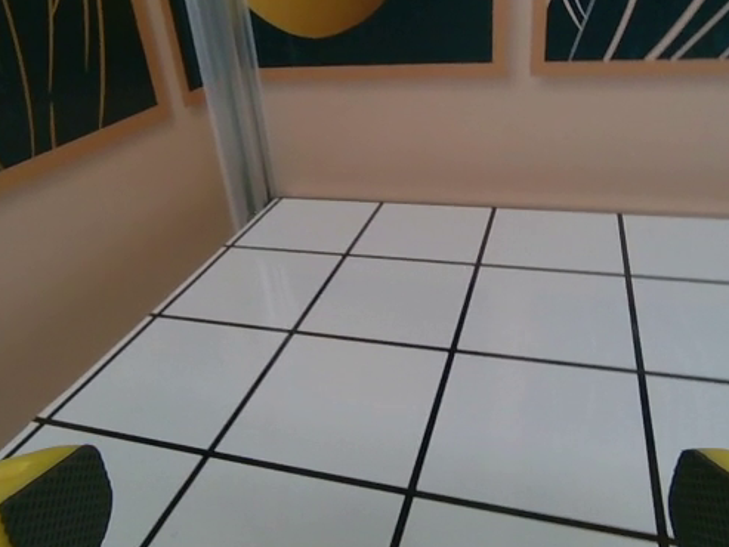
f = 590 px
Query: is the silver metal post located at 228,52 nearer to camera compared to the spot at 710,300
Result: Nope
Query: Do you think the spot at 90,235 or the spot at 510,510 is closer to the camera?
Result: The spot at 510,510
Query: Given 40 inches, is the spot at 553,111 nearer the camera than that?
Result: Yep
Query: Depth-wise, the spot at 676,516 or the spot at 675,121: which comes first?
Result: The spot at 676,516
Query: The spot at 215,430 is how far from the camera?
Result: 11.7 inches
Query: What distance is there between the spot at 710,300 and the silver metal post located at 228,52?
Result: 16.6 inches
